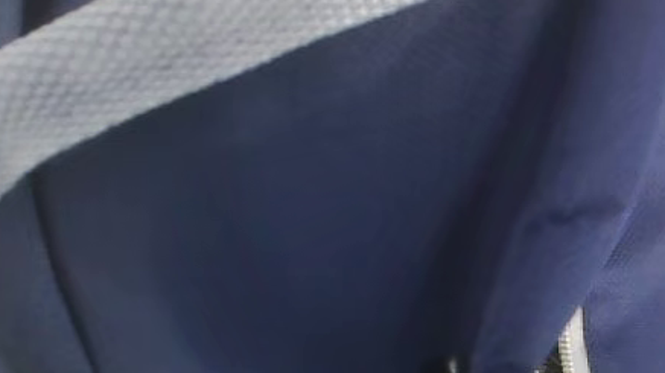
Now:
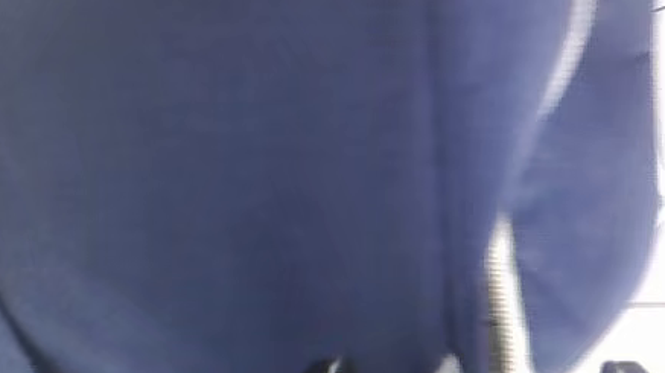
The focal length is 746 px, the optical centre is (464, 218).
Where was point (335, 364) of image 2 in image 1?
on the gripper
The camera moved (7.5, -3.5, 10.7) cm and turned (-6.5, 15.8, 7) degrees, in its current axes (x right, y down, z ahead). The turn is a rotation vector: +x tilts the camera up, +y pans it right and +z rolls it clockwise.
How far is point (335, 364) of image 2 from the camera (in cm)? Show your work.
Same point in image 1: it moves with the camera, so can't triangulate
Depth ≈ 11.3 cm
